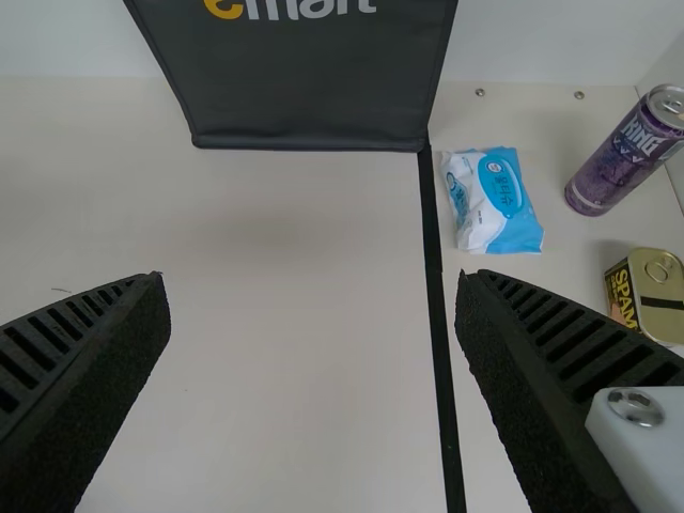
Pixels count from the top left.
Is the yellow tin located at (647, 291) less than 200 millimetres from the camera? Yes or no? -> No
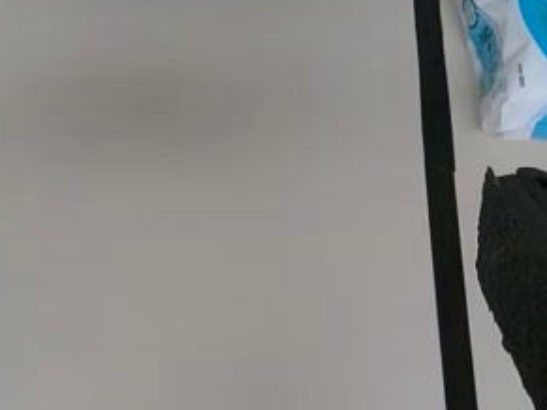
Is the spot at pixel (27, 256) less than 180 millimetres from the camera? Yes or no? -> No
